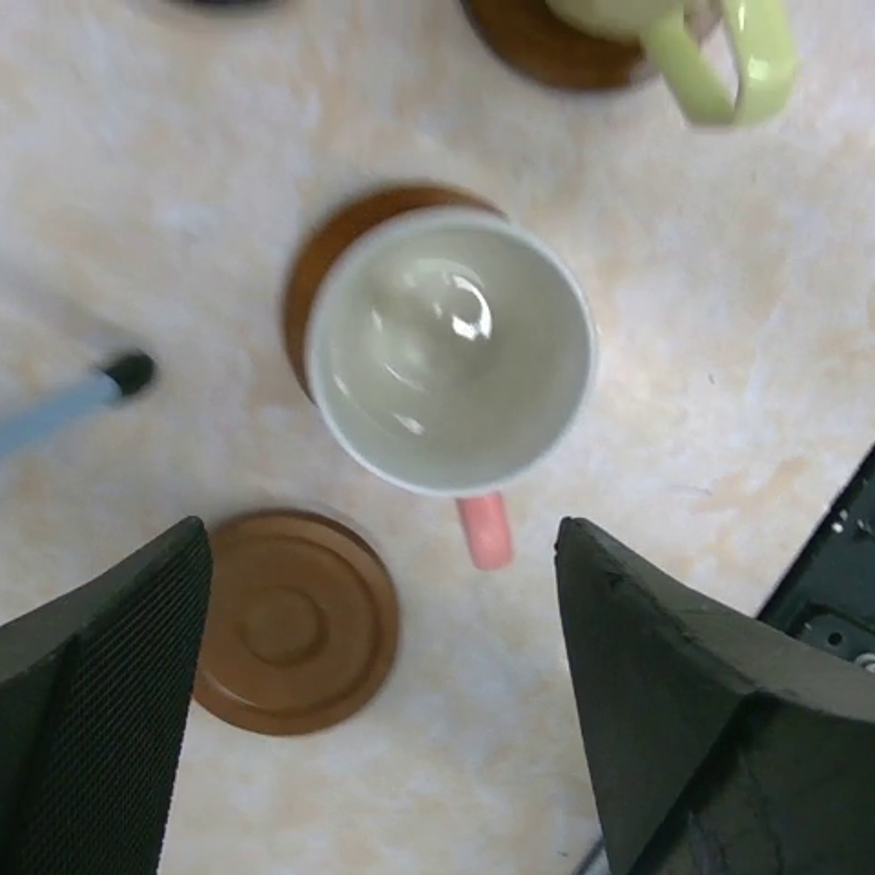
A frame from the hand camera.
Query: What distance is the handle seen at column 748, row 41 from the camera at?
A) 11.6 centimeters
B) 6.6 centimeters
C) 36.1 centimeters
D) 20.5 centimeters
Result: D)
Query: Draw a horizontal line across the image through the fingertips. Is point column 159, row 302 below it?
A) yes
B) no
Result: B)
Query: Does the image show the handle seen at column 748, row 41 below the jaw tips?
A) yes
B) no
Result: B)
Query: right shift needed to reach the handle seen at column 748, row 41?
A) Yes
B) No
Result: A)
